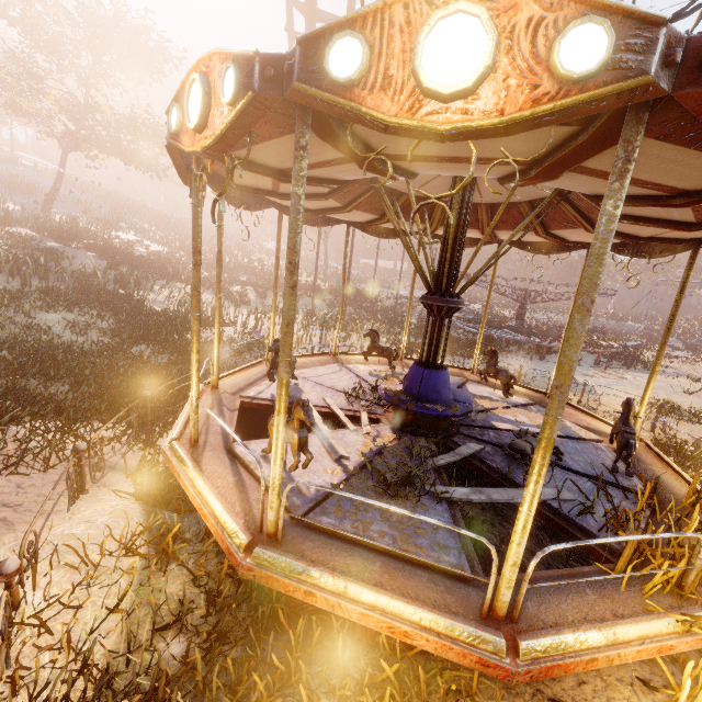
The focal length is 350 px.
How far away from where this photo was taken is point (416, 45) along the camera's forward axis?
5.72ft

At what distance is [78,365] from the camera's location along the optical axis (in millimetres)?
8641

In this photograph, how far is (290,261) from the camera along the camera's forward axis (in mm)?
2535

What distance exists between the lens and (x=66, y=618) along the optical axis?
10.5ft

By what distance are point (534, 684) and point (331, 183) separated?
514 centimetres

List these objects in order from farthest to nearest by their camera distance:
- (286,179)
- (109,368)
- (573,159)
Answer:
(109,368) → (286,179) → (573,159)

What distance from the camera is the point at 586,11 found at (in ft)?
5.18

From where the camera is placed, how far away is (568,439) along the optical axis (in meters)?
6.29

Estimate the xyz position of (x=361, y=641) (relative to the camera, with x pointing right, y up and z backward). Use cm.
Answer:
(10, -271, -328)

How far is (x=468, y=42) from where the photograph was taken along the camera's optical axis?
1.68m

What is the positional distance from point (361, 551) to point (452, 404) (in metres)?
3.17

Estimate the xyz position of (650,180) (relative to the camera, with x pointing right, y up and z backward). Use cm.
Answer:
(241, 137, -281)

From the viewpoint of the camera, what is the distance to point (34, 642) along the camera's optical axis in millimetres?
2959

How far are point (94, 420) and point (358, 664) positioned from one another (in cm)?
661

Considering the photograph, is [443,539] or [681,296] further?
[681,296]

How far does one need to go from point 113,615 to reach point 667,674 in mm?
4762

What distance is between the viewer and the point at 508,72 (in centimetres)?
171

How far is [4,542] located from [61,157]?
105 feet

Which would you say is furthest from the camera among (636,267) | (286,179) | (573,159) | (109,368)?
(636,267)

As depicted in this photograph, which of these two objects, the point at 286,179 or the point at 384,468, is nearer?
the point at 286,179

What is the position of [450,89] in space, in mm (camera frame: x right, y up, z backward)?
(491, 1294, -1736)

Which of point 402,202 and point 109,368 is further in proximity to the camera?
point 109,368

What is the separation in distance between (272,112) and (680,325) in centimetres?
5588
